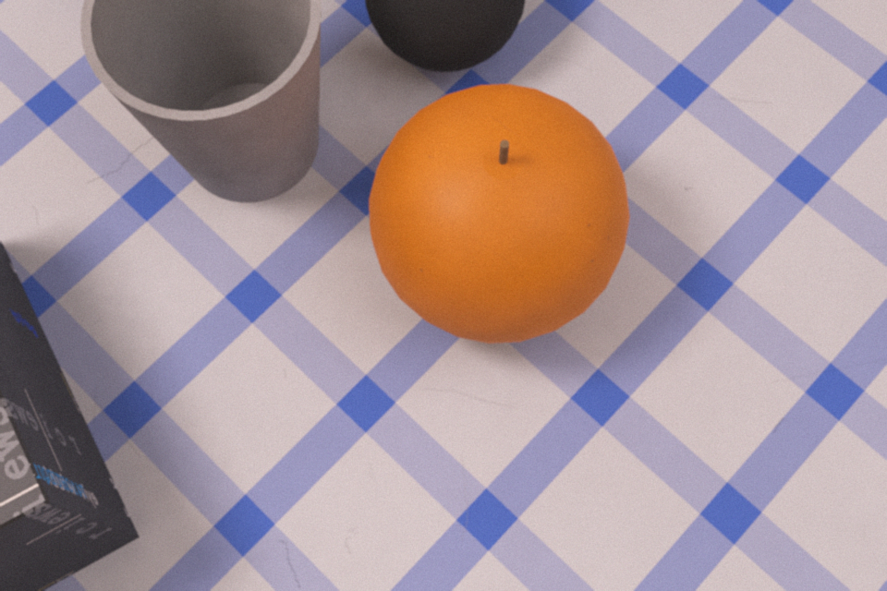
The cup at pixel (x=214, y=74) sits 37.1 cm from the camera.
The distance between the lens and the spot at pixel (x=401, y=275) is 30.7 cm.
The camera sees the spot at pixel (x=565, y=143) at a depth of 29.7 cm.
The spot at pixel (x=479, y=18) lies at roughly 34.4 cm from the camera.
The z-distance from the camera to the spot at pixel (x=326, y=195) is 37.0 cm.
